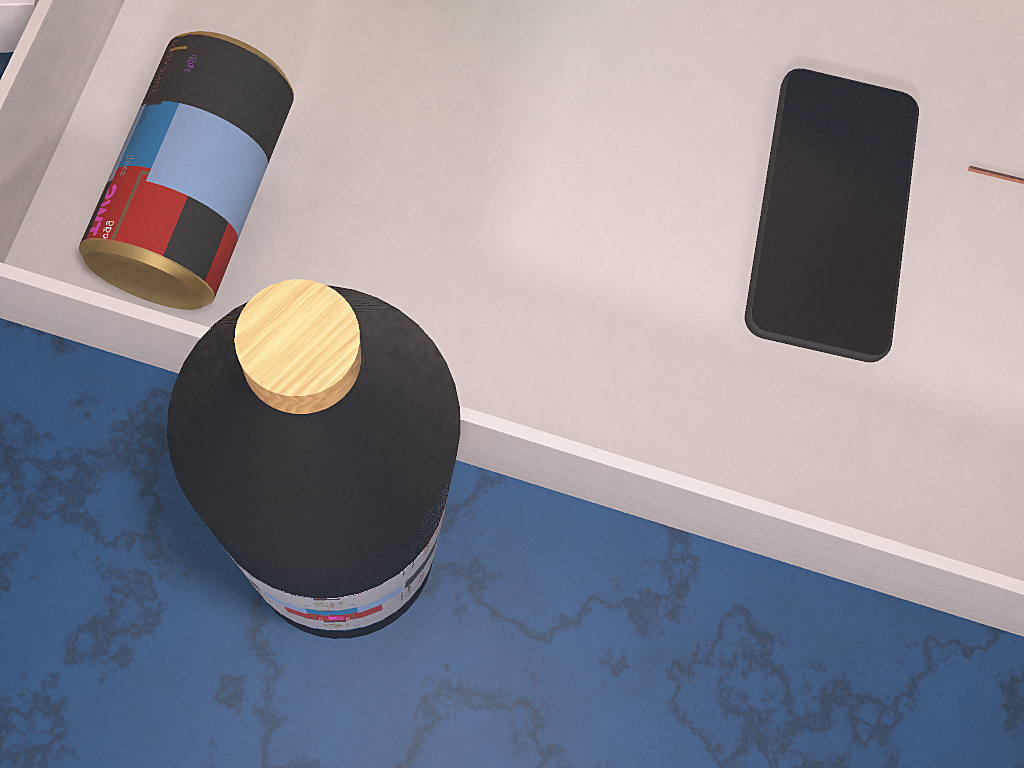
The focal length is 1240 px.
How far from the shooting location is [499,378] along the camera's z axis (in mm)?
626

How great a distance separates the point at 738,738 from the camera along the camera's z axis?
589mm

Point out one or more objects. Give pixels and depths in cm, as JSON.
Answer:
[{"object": "can", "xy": [188, 171], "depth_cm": 57.2}, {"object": "bottle", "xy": [319, 451], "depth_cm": 32.8}]

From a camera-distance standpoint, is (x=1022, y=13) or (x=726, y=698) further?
(x=1022, y=13)

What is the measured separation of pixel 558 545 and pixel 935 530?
0.628 ft

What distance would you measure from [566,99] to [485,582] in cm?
26.5

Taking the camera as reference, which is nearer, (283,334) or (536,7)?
(283,334)

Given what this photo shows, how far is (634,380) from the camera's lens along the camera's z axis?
632 millimetres

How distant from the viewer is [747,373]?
2.097ft

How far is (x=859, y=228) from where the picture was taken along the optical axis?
66.0cm

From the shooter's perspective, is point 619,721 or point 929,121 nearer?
point 619,721

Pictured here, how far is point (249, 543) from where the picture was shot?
1.178 feet

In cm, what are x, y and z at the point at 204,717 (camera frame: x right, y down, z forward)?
(-14.1, 15.3, 56.9)

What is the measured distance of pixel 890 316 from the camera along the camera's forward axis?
2.123 feet

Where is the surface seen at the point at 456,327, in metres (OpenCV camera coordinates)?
(-0.028, -0.029, 0.631)

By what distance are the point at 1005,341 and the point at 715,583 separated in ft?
0.682

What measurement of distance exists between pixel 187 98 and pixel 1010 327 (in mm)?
438

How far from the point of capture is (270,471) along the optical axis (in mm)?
334
